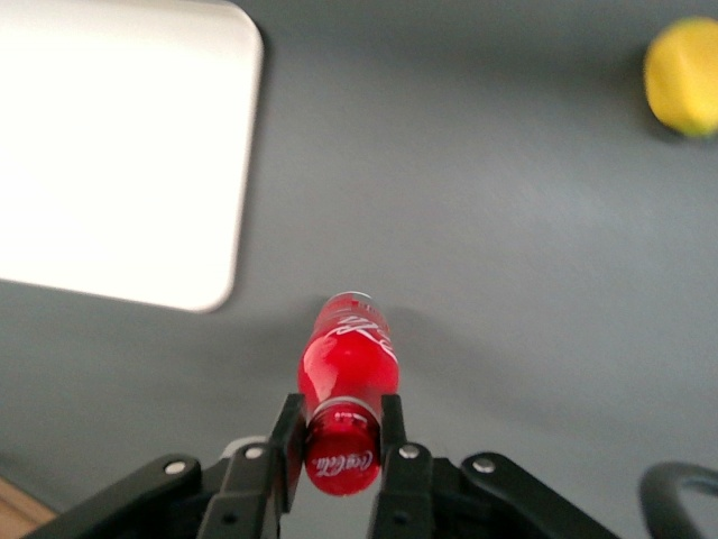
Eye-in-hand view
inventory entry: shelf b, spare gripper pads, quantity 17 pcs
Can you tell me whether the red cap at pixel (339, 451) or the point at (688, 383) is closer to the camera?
The red cap at pixel (339, 451)
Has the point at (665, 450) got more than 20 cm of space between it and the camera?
Yes
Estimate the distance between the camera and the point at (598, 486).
38.7 cm
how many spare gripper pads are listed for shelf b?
the entry lists 17 pcs.
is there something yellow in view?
yes, there's a yellow object in the top right corner.
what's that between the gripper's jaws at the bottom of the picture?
a red coca-cola bottle
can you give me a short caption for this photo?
robot gripper at work over a grey surface
